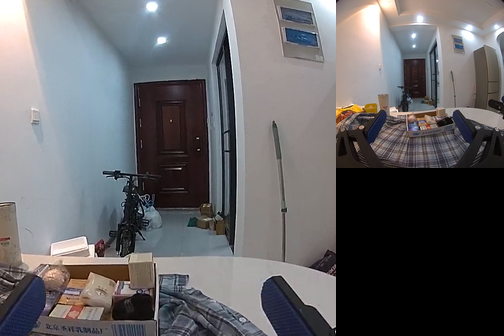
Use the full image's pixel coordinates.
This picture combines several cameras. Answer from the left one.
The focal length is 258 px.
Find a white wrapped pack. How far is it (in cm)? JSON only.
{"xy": [100, 287], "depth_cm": 43.1}
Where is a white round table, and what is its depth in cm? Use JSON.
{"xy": [300, 278], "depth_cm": 48.3}
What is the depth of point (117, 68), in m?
3.117
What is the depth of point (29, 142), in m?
1.367
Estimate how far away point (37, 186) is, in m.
1.475
